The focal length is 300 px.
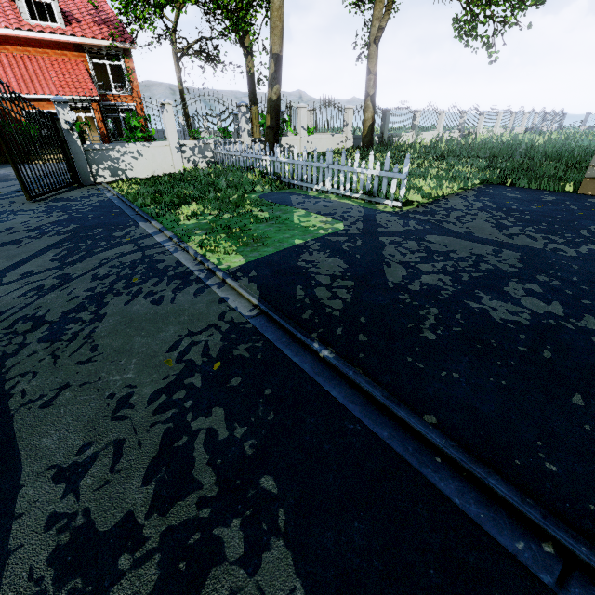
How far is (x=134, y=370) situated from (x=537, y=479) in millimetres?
2982

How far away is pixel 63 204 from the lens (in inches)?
312

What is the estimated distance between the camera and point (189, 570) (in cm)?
142

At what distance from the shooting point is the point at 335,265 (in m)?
4.23

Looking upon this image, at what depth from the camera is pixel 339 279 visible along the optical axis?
3.89 metres

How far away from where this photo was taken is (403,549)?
1485 millimetres

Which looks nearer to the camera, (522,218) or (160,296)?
(160,296)

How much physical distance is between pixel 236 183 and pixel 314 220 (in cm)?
453

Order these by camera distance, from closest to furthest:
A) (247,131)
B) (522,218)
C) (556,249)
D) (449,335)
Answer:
1. (449,335)
2. (556,249)
3. (522,218)
4. (247,131)

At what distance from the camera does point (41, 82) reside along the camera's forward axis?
17000 millimetres

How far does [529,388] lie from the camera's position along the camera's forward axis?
230cm

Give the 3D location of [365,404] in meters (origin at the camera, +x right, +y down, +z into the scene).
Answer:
(0.52, 0.82, 2.27)

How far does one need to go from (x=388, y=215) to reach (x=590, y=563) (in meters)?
5.74

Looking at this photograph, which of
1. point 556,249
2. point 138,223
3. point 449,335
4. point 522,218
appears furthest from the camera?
point 138,223

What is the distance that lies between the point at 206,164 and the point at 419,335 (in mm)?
12875

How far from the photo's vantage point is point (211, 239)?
5438 mm

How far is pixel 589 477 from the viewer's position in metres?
1.75

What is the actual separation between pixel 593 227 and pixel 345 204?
180 inches

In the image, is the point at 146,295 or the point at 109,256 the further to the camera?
the point at 109,256

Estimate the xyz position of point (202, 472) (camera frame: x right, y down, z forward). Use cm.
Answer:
(-58, 107, 181)

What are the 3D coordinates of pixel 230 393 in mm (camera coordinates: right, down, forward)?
(-531, 759, 2346)

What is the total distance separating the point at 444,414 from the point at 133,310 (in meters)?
3.26

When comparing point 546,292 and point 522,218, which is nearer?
point 546,292
